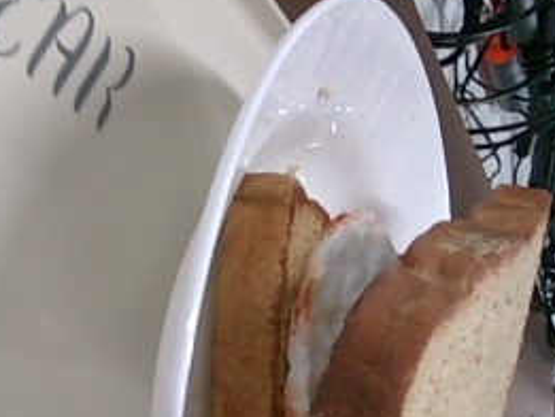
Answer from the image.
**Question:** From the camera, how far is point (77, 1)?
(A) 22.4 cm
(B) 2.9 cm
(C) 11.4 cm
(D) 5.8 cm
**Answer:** (A) 22.4 cm

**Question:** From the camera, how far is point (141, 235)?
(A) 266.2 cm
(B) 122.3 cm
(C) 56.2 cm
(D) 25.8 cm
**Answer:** (D) 25.8 cm

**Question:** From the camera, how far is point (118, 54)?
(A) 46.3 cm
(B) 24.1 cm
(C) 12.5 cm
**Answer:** (B) 24.1 cm

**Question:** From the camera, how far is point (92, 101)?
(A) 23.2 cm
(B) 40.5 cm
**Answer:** (A) 23.2 cm

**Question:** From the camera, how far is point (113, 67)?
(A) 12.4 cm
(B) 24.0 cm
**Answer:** (B) 24.0 cm

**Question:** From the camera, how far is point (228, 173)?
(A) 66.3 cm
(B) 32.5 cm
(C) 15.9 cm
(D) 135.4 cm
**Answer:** (C) 15.9 cm

